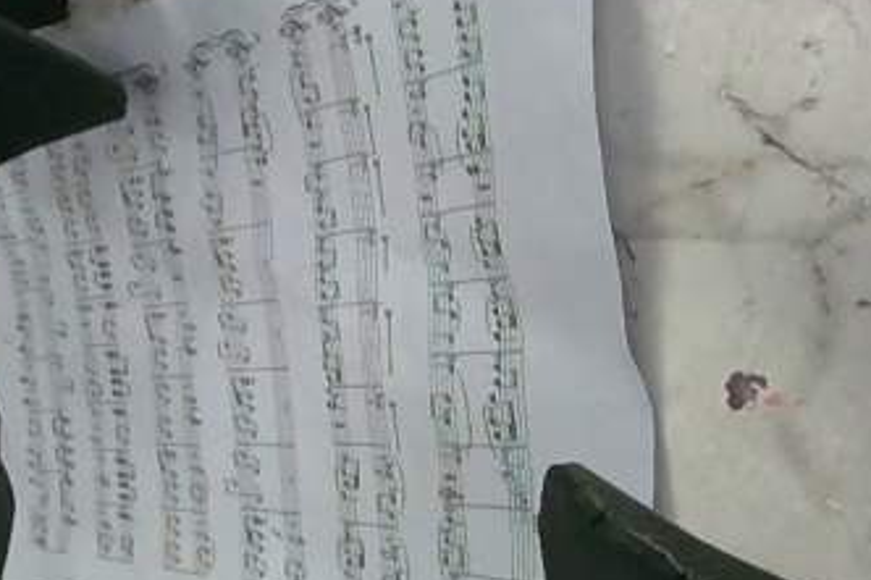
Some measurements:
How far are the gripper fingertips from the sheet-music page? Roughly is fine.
It's 6 inches.
